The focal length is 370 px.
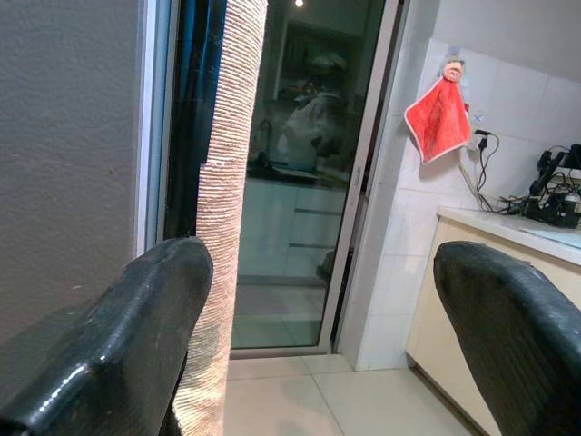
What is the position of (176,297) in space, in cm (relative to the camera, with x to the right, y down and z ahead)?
(-2.4, 1.7, 7.8)

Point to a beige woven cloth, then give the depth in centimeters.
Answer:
(222,228), 15.4 centimeters

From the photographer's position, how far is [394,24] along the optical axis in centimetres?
123.0

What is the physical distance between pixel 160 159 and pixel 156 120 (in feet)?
0.05

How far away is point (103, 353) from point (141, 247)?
89 mm

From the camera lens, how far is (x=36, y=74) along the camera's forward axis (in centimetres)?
11.7

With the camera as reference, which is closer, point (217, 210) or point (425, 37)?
point (217, 210)

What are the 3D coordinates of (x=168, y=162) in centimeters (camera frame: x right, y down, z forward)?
(-4.6, -2.1, 13.8)

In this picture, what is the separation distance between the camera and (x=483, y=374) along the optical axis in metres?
0.08

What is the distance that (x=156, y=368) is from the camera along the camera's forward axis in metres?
0.07

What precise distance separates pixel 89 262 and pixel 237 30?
10.2cm

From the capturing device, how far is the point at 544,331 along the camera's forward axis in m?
0.06

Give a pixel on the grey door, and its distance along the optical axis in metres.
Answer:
[64,154], 0.125 metres

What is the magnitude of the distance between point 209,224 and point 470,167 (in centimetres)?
133.5

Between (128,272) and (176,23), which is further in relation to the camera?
(176,23)

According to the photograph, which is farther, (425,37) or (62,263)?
(425,37)

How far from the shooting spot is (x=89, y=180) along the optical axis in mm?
129

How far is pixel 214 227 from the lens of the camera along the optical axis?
0.15 metres

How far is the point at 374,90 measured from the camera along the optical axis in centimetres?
126.5
